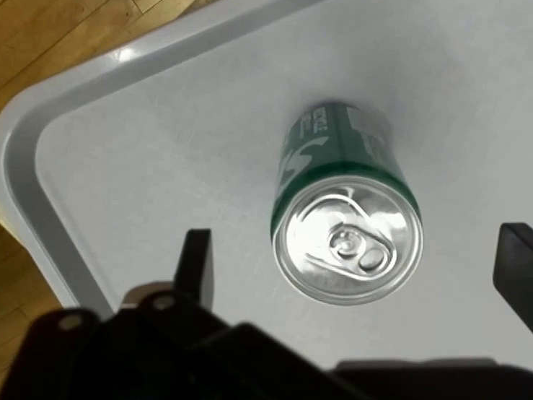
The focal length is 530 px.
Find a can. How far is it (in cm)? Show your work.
Location: (345, 219)
Endpoints: (271, 237), (403, 176)
Size in the image = sqrt((403 - 271)^2 + (237 - 176)^2) = 145 px
Physical size ≈ 5.2 cm
Depth = focal length * physical size / size in the image = 530 * 5.2 / 145 = 19.0 cm
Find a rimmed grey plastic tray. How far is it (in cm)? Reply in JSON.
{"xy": [518, 40], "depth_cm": 25.5}
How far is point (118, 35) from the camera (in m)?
0.998
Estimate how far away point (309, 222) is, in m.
0.190
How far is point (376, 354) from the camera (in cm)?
33.3
